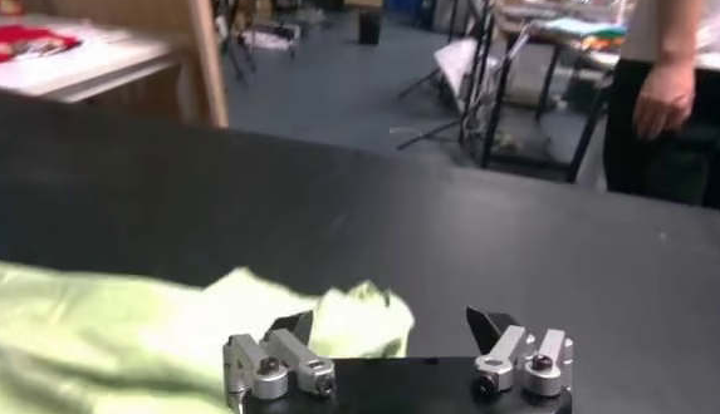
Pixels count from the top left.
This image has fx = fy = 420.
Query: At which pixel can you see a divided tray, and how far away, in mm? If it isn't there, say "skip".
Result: skip
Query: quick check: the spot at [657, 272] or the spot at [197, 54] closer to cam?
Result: The spot at [657, 272]
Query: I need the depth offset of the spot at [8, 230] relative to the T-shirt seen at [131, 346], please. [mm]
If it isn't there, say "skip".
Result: 148 mm
